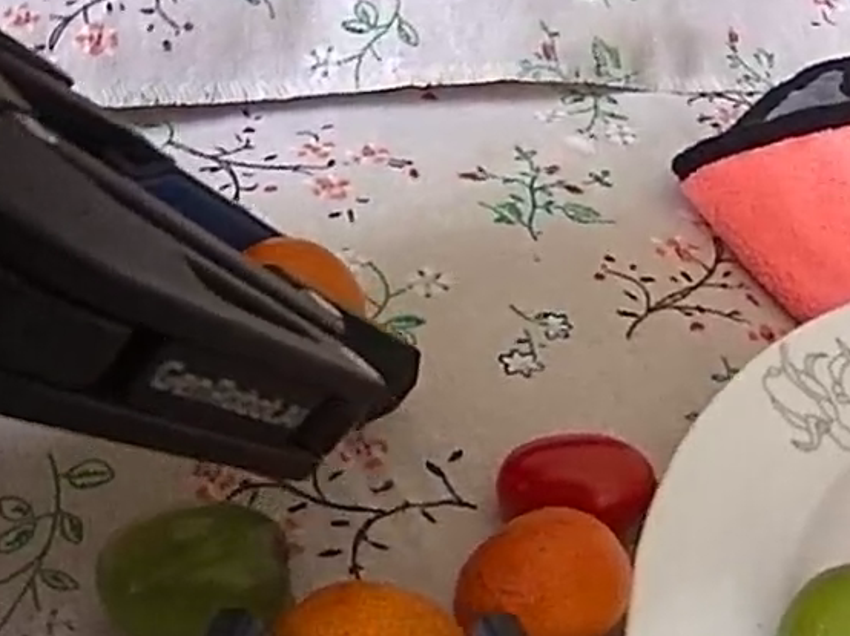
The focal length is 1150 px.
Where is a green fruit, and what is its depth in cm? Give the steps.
Position in the image: (194, 573)
Edge pixels: (101, 602), (289, 549)
Span in the image = √((289 - 101)² + (602 - 549)²) = 195 px
Real span ≈ 3.5 cm
Distance = focal length × real span / span in the image = 1150 × 3.5 / 195 = 20.6 cm
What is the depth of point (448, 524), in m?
0.225
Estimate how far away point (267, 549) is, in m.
0.197
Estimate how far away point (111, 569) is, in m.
0.197
